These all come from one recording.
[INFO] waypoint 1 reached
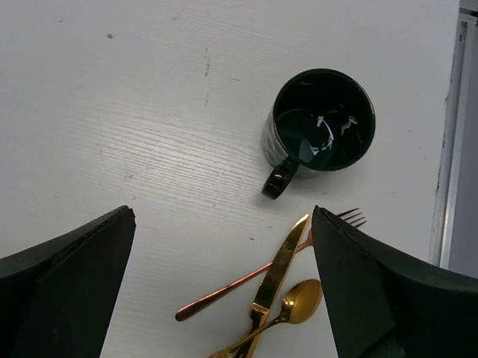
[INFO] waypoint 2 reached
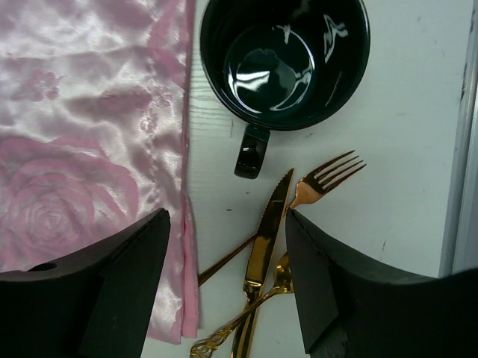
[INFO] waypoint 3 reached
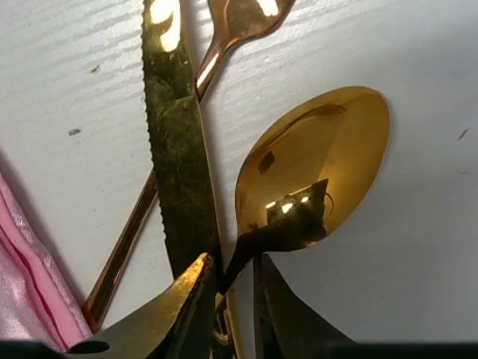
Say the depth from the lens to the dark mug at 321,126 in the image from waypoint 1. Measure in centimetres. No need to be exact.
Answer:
approx. 36 cm
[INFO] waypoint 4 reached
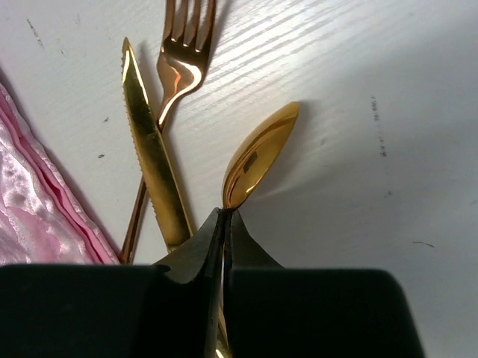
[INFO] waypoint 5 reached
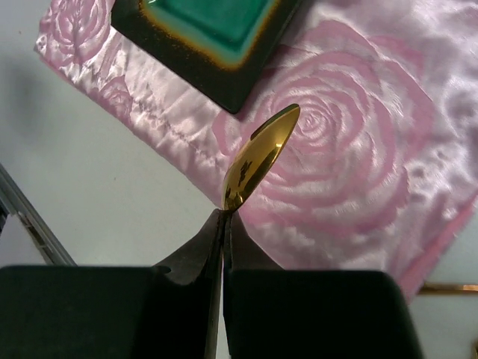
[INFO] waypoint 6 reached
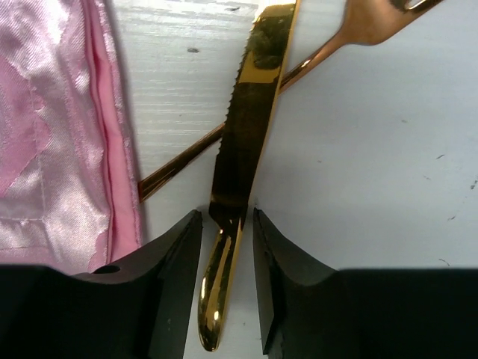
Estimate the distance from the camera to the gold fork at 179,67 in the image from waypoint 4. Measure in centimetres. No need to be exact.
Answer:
approx. 13 cm
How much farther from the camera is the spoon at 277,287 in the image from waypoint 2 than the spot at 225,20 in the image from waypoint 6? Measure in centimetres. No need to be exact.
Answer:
15 cm
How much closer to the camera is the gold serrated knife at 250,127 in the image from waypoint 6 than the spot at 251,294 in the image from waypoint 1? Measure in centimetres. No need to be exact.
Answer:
21 cm
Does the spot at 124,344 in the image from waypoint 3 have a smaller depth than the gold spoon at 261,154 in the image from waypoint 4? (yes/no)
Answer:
yes
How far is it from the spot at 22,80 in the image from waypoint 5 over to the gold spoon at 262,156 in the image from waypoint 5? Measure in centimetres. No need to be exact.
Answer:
approx. 51 cm
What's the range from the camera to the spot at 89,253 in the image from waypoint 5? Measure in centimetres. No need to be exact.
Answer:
approx. 36 cm
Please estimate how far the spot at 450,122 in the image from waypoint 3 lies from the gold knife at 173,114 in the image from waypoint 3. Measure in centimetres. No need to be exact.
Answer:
approx. 8 cm
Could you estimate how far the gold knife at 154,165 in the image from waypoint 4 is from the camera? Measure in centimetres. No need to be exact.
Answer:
approx. 15 cm
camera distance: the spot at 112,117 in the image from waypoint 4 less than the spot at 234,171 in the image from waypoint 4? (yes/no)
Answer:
no
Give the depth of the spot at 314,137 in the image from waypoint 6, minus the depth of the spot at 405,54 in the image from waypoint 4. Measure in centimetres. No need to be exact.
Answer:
2 cm
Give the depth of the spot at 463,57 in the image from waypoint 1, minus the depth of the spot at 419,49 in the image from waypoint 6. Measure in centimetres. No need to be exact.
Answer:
29 cm
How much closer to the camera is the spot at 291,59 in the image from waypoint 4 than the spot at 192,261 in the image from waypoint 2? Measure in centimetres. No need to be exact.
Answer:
14 cm
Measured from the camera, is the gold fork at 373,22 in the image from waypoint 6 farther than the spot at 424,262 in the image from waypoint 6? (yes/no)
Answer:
no
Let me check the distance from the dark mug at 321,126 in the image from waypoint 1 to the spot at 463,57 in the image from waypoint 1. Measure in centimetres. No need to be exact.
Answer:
approx. 21 cm
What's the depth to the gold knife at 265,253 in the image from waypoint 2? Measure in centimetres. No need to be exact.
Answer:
approx. 26 cm
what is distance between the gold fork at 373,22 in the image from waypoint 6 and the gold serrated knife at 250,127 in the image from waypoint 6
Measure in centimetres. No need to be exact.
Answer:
approx. 6 cm
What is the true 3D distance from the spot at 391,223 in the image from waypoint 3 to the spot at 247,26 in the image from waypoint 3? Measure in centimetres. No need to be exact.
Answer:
approx. 7 cm
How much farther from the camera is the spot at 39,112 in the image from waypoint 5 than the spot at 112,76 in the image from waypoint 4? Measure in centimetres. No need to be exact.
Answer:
29 cm
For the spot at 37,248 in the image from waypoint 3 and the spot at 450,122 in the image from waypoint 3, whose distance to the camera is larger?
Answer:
the spot at 37,248 in the image from waypoint 3
